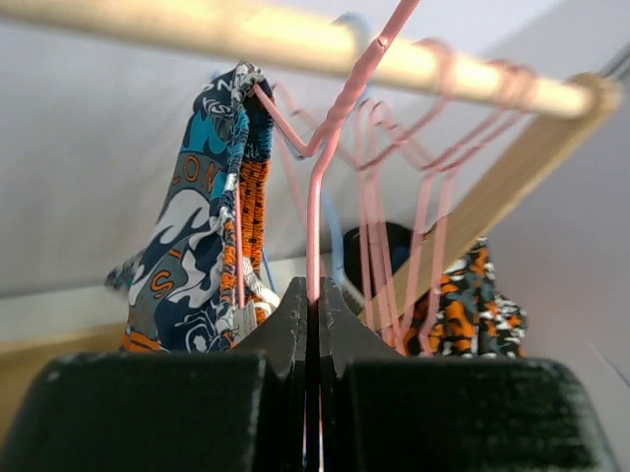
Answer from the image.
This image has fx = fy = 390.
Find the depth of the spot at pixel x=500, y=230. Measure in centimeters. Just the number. 97.7
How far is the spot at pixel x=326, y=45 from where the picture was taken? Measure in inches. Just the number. 7.4
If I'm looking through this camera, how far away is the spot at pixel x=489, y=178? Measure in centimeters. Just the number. 42.6
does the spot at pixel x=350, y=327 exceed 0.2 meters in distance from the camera nope
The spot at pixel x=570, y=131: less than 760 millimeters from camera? yep
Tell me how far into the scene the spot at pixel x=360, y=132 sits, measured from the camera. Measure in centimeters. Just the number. 60.1
